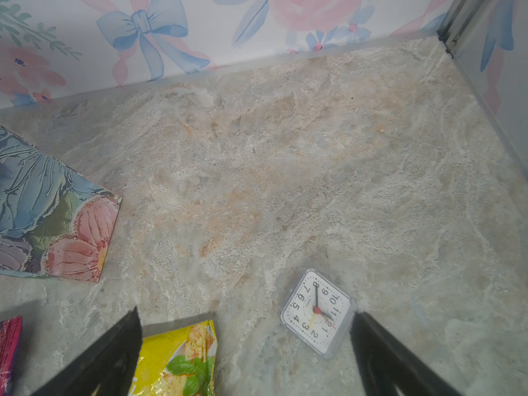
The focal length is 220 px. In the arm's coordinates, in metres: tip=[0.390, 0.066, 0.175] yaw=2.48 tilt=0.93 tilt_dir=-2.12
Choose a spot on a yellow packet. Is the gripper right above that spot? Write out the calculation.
Yellow packet: pixel (177, 355)
Where the gripper would land: (266, 317)
Error right in the picture ≈ -0.086 m
Error up in the picture ≈ -0.031 m
Picture right, in the arm's axes = (cos(yaw), sin(yaw)) = (cos(2.48), sin(2.48)) = (-0.789, 0.614)
Picture up, in the arm's axes = (-sin(yaw), cos(yaw)) = (-0.614, -0.789)
Move = error right * picture right + error up * picture up = -0.086 * (-0.789, 0.614) + (-0.031) * (-0.614, -0.789) = (0.087, -0.028) m
Goal = tip + move = (0.390, 0.066) + (0.087, -0.028) = (0.477, 0.038) m
Length of the move = sqrt(0.087^2 + (-0.028)^2) = 0.091 m
Lined up (within 0.02 m)? 0.091 >= 0.02, so no
